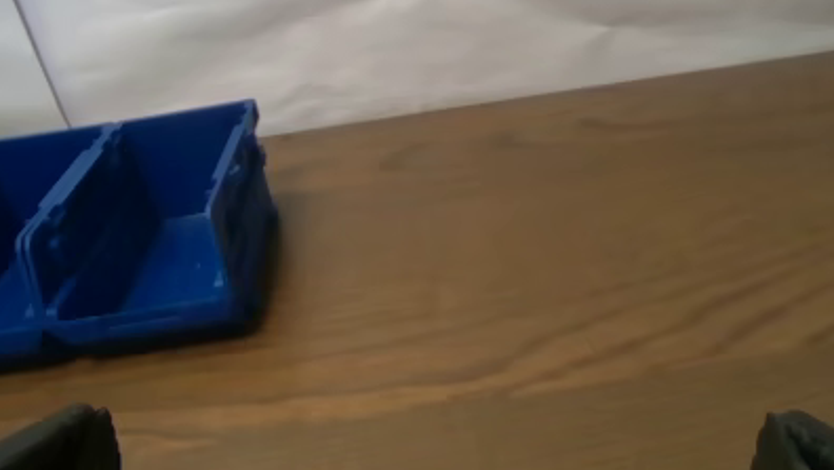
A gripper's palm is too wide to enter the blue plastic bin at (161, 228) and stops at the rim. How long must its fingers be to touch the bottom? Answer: 3 inches
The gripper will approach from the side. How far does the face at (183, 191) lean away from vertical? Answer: 4 degrees
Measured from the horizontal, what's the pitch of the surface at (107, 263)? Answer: 87 degrees
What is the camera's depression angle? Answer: 33 degrees
